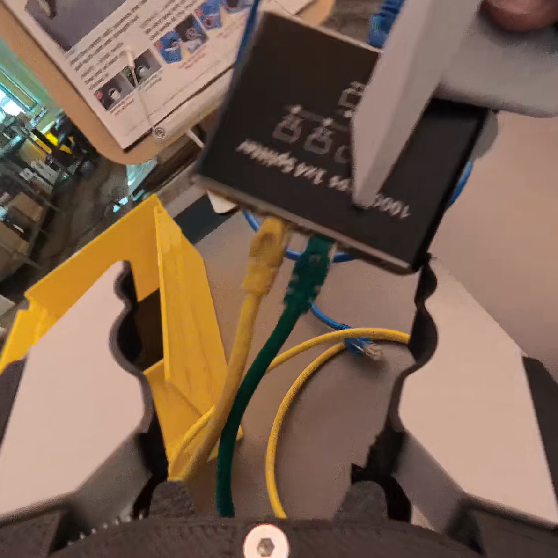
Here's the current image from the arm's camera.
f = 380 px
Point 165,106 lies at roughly 437 mm from the camera.
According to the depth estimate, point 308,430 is 274 mm from the camera.
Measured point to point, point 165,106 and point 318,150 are 381 mm apart.
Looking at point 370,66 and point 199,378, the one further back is point 199,378.
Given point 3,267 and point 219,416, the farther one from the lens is point 3,267.
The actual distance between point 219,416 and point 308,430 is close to 158 mm.
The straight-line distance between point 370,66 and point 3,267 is 3981 mm.
